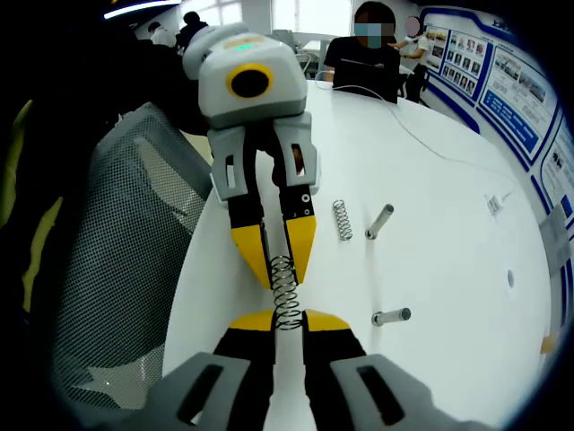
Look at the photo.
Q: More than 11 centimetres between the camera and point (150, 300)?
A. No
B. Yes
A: B.
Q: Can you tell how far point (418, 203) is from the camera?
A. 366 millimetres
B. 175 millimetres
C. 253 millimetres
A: C.
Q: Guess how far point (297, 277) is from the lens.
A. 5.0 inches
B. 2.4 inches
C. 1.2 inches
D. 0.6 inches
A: A.
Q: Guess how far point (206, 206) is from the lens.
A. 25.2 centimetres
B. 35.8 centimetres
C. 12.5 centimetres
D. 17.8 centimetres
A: A.
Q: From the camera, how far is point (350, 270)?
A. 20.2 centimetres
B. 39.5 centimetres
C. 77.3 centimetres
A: A.
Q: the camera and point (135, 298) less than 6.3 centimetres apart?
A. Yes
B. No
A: B.
